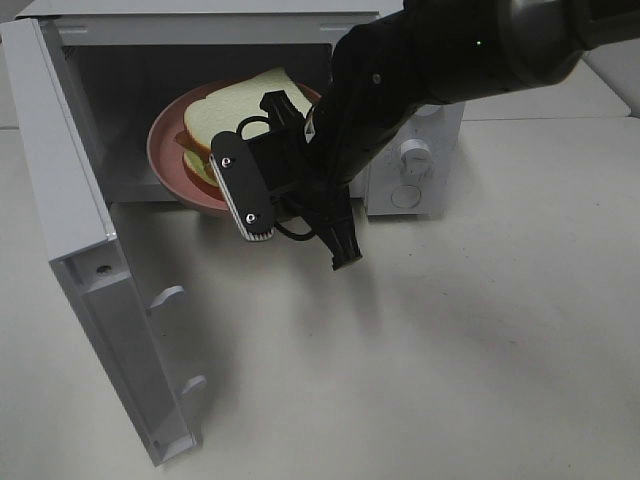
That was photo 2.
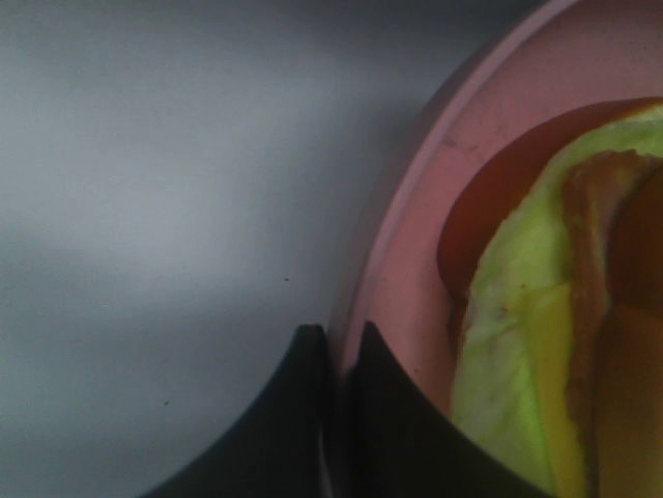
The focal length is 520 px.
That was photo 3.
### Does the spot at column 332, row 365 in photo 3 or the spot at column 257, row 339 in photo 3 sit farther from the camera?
The spot at column 257, row 339 in photo 3.

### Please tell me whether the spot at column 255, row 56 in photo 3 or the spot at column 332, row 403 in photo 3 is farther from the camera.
The spot at column 255, row 56 in photo 3.

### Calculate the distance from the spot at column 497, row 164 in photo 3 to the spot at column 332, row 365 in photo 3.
6.4 cm.

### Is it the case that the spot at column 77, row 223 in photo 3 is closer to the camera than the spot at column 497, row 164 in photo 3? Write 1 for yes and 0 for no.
0

